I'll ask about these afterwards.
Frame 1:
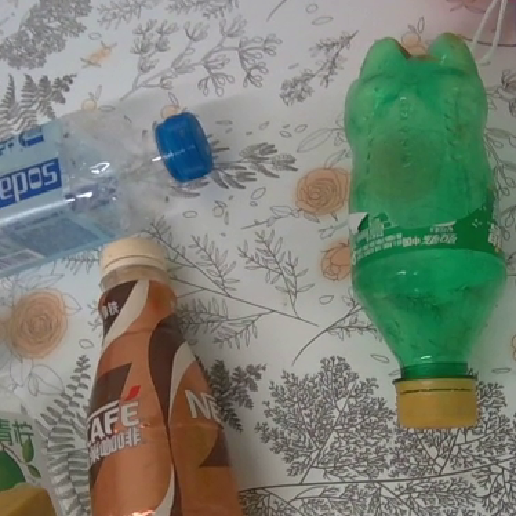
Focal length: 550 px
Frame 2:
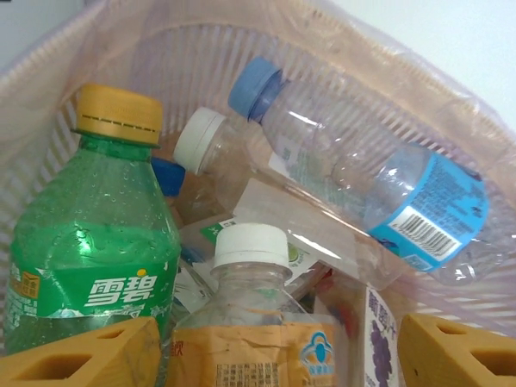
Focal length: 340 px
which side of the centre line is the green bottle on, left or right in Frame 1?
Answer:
Right
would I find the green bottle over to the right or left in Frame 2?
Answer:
Left
